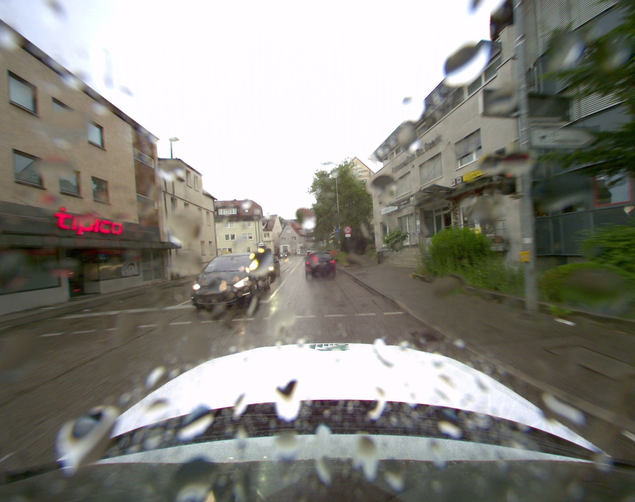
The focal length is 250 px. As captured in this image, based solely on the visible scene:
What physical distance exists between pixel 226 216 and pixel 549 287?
55.8 metres

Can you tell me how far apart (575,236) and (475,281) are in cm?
242

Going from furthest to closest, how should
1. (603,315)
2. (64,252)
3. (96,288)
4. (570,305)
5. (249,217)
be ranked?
(249,217) > (96,288) > (64,252) > (570,305) > (603,315)

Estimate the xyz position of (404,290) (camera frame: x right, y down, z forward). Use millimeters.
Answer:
(2877, 1272, 7926)

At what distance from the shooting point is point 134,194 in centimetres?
1462

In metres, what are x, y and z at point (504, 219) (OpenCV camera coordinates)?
(8.57, -1.42, 10.90)

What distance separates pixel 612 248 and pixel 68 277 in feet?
56.5

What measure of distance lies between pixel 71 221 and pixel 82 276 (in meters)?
3.50

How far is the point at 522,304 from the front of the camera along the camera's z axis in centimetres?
483

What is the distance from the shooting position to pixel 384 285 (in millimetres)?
9149

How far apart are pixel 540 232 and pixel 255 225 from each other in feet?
167

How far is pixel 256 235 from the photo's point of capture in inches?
2184

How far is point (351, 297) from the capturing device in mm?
7881

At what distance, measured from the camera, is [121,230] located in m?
11.8

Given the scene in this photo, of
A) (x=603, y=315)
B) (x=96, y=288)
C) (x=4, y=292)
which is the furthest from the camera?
(x=96, y=288)

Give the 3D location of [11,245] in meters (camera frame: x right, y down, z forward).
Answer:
(-9.01, -0.17, 7.56)

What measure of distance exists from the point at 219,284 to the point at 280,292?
305 cm

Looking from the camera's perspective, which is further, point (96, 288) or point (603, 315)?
point (96, 288)

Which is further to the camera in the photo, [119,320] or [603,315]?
[119,320]

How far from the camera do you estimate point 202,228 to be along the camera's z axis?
76.6 feet

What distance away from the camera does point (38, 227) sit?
27.3 feet

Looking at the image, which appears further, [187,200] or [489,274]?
[187,200]

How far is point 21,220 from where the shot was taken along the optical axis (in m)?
7.87
